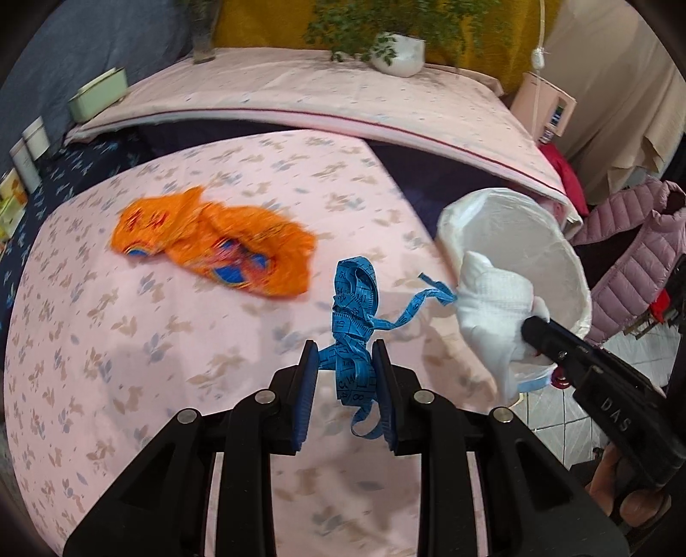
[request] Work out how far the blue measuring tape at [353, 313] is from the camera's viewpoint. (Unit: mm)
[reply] 129 mm
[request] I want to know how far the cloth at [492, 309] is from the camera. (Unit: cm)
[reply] 15.2 cm
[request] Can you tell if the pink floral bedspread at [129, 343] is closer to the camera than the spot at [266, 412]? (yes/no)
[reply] no
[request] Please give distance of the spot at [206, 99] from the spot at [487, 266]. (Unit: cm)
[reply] 55.0 cm
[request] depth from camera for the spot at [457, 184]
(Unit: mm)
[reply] 578 mm
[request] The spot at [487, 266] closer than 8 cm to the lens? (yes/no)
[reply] no
